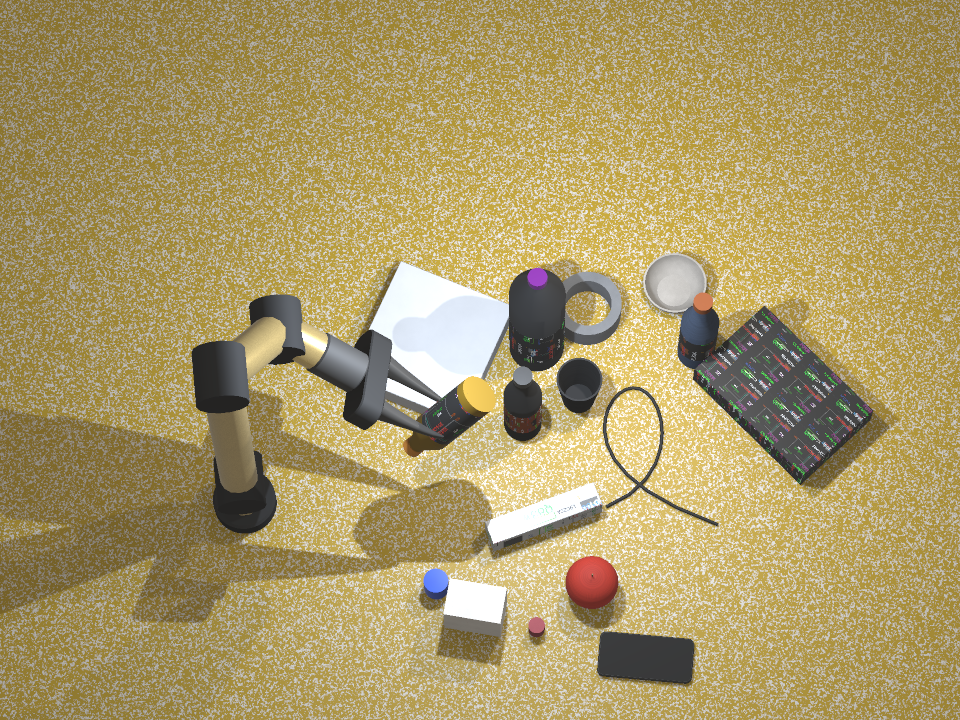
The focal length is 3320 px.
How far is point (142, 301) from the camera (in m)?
5.352
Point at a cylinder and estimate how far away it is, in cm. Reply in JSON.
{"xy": [436, 583], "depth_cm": 514.8}
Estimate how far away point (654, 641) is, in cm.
514.7
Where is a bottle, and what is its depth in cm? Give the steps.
Pixel: (522, 406)
Edge pixels: (504, 404), (541, 404)
Size in pixels = 541 − 504 = 37 px
Real size ≈ 5.7 cm
Distance = focal length × real size / size in pixels = 3320 × 5.7 / 37 = 511.5 cm
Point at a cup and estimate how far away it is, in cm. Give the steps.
Pixel: (579, 384)
Edge pixels: (579, 358), (579, 412)
Size in pixels = 412 − 358 = 54 px
Real size ≈ 8.5 cm
Distance = focal length × real size / size in pixels = 3320 × 8.5 / 54 = 522.6 cm
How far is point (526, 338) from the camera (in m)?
5.166
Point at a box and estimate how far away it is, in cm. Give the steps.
Pixel: (782, 394)
Edge pixels: (727, 340), (838, 449)
Size in pixels = √((838 − 727)² + (449 − 340)²) = 156 px
Real size ≈ 24.9 cm
Distance = focal length × real size / size in pixels = 3320 × 24.9 / 156 = 529.9 cm
